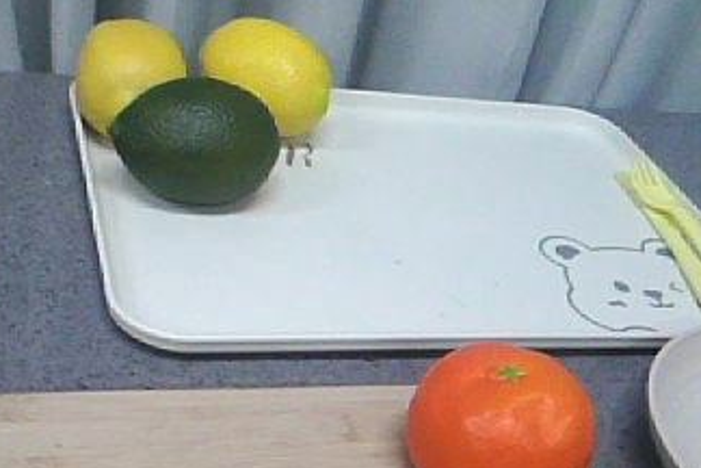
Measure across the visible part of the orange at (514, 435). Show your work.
Physical span ≈ 7.0 cm
Endpoints: (409, 407), (591, 456)
Apparent span = sqrt((591 - 409)^2 + (456 - 407)^2) = 188 px
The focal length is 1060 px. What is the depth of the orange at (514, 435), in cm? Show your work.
Depth = focal length * physical span / apparent span = 1060 * 7.0 / 188 = 39.5 cm
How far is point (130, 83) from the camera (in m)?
0.569
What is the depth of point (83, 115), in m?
0.596
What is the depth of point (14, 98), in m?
0.630
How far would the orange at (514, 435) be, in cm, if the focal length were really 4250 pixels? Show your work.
Depth = focal length * physical span / apparent span = 4250 * 7.0 / 188 = 158.2 cm
